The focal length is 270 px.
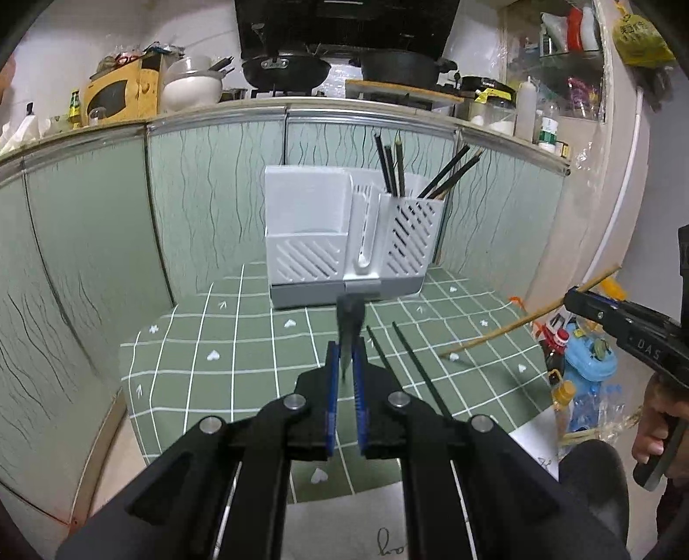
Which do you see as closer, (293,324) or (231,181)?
(293,324)

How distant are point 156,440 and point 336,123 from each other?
0.71 meters

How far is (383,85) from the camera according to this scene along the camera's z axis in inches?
26.34

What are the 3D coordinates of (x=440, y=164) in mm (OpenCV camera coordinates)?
(257, -310, 638)

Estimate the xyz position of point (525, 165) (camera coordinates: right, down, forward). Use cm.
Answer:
(53.7, -34.2, 61.0)

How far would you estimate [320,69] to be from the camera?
0.71 metres

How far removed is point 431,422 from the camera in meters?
0.07

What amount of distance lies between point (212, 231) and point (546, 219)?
3.540ft

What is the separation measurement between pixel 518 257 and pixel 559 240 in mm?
172

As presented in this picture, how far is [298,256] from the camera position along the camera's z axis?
0.34m

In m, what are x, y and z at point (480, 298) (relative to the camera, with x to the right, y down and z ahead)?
(0.247, 0.032, 0.442)

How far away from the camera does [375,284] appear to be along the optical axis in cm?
37.8

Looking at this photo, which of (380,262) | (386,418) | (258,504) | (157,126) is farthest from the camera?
(157,126)

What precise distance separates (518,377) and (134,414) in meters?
0.48

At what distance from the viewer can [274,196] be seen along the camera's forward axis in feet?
1.02

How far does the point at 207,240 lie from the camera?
2.442 ft

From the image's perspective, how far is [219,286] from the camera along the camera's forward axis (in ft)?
1.30

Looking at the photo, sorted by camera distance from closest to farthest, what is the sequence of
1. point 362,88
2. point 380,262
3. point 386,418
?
point 386,418
point 380,262
point 362,88

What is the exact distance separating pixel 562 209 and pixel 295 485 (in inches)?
39.36

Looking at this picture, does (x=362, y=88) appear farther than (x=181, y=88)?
Yes

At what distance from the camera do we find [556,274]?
70.1cm

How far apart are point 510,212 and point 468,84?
1.957 ft

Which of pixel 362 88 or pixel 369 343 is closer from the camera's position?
pixel 369 343
